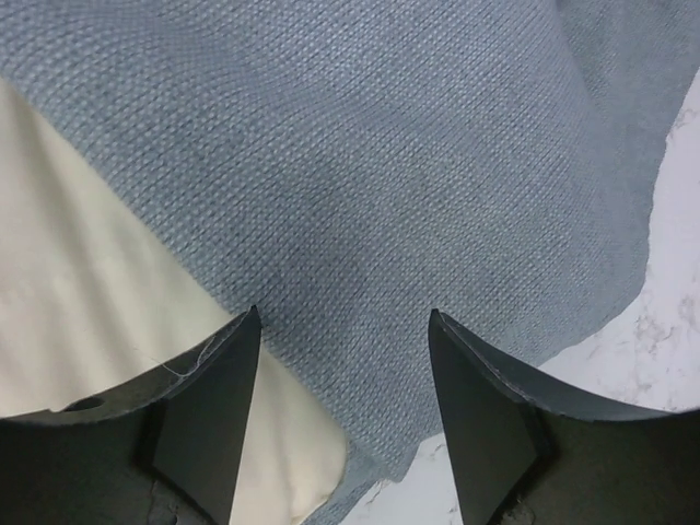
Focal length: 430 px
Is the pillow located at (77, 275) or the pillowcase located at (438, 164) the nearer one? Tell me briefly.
The pillow is closest.

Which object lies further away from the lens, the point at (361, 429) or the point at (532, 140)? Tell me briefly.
I think the point at (532, 140).

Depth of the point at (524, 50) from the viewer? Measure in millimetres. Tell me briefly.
I'd say 213 millimetres.

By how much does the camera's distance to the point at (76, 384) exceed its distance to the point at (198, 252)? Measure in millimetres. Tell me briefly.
23 millimetres farther.

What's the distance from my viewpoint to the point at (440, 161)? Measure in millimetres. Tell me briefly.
Estimated at 190 millimetres.

